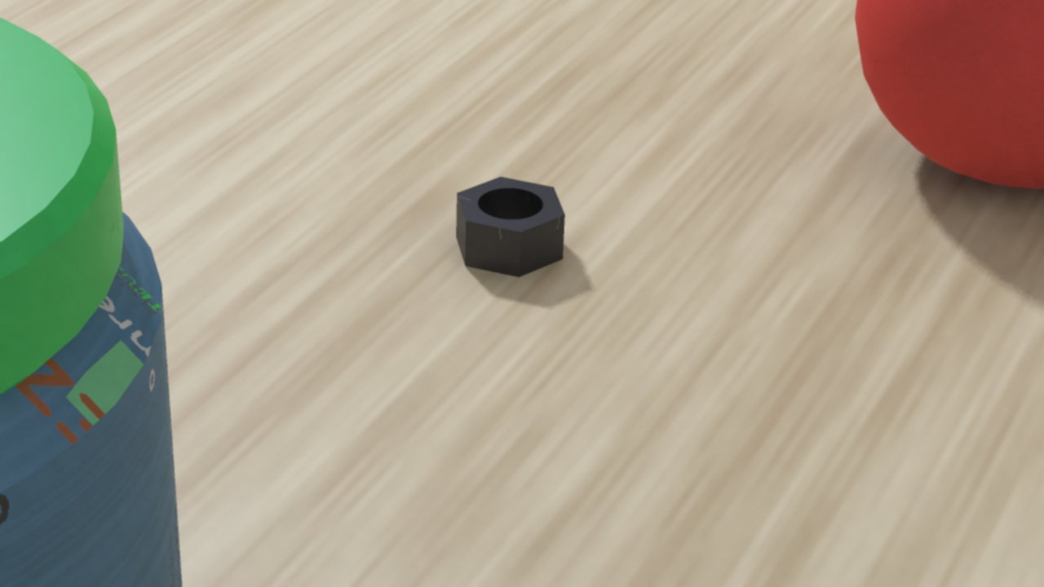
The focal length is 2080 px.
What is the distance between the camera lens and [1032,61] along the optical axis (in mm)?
394

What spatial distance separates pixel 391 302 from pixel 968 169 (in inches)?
4.80

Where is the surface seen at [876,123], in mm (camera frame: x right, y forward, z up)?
(78, 458, 37)

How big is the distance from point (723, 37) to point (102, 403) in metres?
0.32

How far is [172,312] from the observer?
0.38 m

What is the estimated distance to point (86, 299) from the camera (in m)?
0.19

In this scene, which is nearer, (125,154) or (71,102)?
(71,102)

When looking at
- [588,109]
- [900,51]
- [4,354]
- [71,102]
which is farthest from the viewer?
[588,109]

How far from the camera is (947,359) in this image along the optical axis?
0.38m

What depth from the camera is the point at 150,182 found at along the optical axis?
425 mm

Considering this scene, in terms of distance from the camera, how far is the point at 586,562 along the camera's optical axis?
1.065 ft

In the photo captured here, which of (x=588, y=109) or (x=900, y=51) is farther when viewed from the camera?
(x=588, y=109)

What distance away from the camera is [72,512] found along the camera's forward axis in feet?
0.63

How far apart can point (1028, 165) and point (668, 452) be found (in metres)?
0.11

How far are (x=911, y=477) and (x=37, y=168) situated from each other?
19.4 centimetres

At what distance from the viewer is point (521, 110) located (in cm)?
45.8

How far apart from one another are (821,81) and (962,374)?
120 millimetres

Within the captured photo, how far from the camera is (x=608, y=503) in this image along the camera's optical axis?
33.8cm

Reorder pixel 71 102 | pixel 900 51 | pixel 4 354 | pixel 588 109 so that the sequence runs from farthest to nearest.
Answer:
1. pixel 588 109
2. pixel 900 51
3. pixel 71 102
4. pixel 4 354

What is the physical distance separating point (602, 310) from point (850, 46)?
0.447 ft

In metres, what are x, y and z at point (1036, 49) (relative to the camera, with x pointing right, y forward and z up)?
(0.097, 0.393, 0.046)

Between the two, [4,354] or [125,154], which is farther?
[125,154]

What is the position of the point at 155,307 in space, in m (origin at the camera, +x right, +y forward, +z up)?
(-0.037, 0.209, -0.001)
